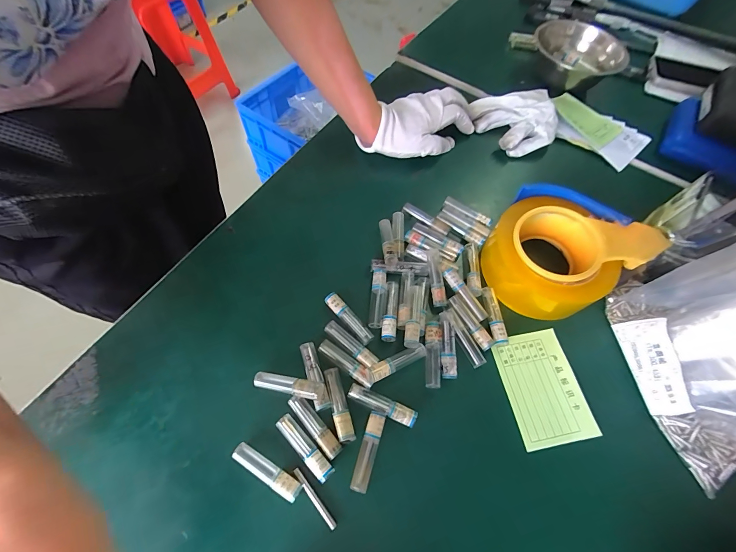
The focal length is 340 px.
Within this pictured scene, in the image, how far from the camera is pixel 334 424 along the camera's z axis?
0.273 m

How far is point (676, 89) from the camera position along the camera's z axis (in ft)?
1.475

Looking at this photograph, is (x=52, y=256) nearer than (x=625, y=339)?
No

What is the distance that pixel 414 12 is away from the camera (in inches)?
62.50

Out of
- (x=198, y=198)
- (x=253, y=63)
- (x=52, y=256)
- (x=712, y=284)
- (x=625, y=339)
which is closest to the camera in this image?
(x=712, y=284)

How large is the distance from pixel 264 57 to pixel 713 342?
6.611ft

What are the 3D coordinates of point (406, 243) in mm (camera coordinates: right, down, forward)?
(40, -34, 354)

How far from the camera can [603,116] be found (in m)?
0.444

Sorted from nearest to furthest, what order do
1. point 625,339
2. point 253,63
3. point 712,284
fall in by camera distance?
1. point 712,284
2. point 625,339
3. point 253,63

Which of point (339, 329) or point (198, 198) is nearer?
point (339, 329)

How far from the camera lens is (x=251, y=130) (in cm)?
78.1

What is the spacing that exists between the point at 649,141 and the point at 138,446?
621mm

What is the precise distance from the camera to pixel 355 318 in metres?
0.317

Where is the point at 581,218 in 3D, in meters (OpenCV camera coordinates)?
(0.202, -0.054, 0.319)

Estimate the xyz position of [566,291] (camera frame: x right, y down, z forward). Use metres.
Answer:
(0.173, 0.014, 0.294)

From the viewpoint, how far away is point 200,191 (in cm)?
52.7

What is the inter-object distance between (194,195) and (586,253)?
1.720ft

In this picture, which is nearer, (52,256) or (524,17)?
(52,256)

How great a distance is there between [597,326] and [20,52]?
49.0cm

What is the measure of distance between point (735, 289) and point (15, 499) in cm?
45.4

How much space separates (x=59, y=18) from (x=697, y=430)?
52.8cm

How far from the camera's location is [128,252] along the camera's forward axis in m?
0.446

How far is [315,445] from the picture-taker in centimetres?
26.7
